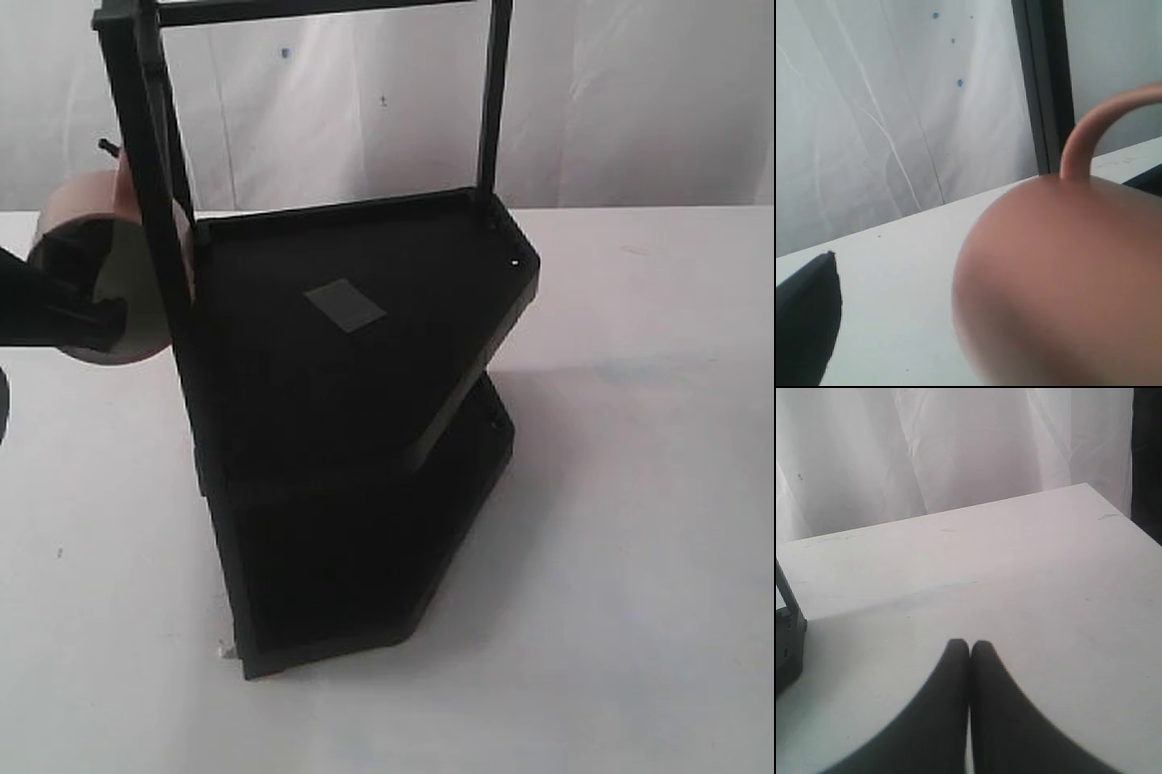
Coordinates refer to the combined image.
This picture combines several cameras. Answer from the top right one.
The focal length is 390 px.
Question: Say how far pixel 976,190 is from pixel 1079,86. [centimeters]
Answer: 25.3 centimeters

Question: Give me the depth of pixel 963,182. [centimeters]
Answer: 70.4 centimeters

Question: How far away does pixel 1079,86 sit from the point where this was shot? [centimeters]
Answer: 67.7 centimeters

